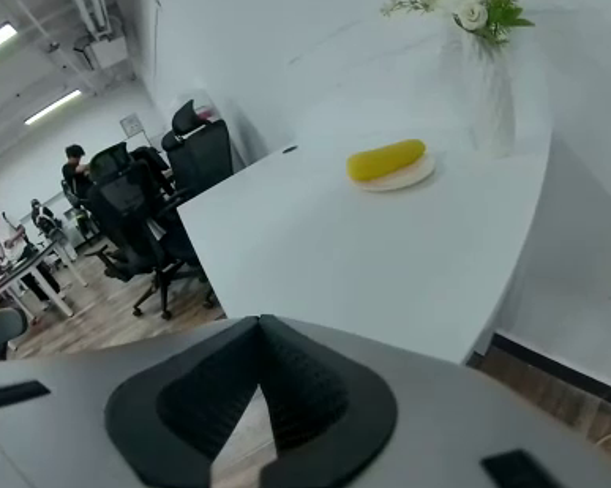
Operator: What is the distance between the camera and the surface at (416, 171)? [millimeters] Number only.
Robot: 429
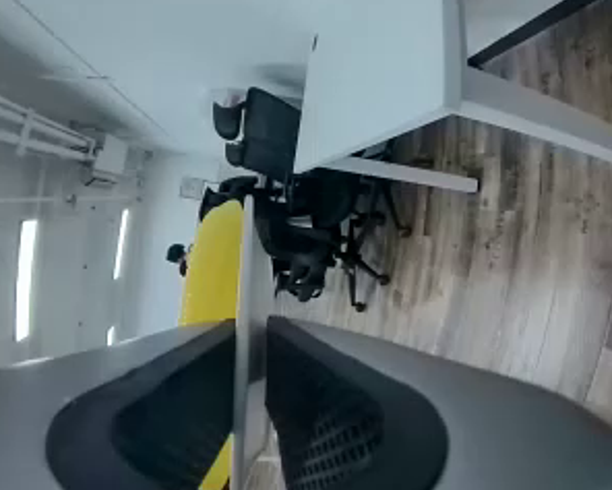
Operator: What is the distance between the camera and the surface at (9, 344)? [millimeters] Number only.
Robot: 2825
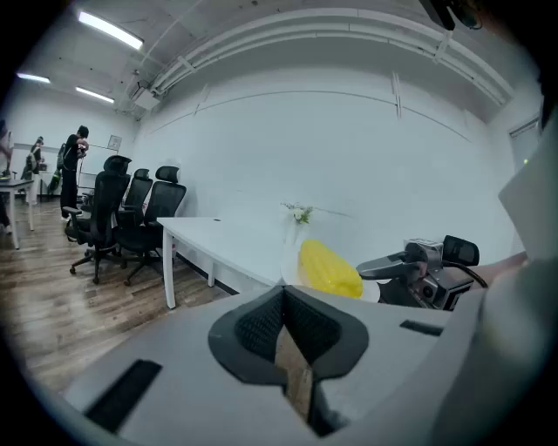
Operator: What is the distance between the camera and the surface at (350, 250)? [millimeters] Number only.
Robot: 941
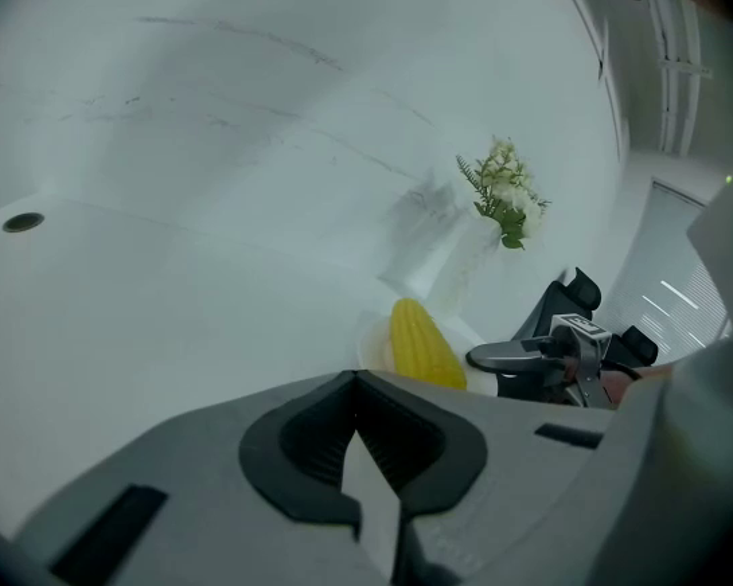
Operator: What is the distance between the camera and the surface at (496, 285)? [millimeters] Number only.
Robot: 714
